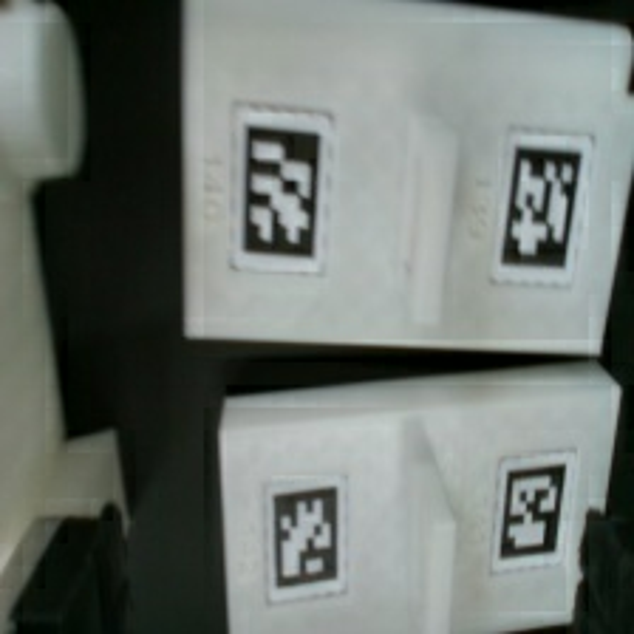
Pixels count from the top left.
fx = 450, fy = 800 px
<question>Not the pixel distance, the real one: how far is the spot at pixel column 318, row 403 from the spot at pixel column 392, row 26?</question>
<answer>2.6 inches</answer>
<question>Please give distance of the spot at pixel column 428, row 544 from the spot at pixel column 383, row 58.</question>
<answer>3.0 inches</answer>
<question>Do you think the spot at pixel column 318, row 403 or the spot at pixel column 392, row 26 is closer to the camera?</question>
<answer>the spot at pixel column 392, row 26</answer>
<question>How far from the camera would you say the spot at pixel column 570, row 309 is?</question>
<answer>5.3 inches</answer>
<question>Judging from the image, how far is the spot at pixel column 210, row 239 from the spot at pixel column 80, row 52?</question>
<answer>1.7 inches</answer>
